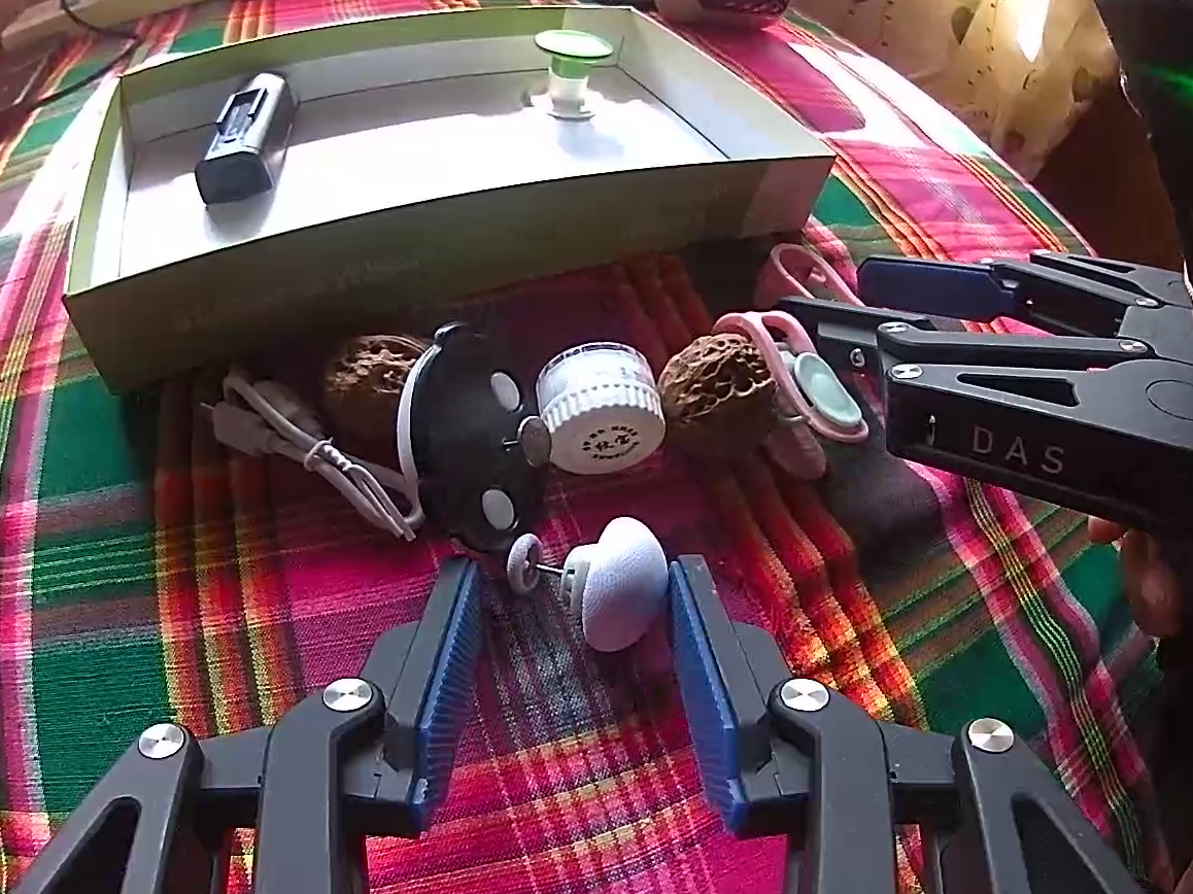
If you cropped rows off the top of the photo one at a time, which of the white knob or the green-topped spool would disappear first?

the green-topped spool

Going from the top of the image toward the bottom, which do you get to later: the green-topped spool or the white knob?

the white knob

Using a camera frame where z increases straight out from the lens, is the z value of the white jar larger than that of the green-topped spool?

no

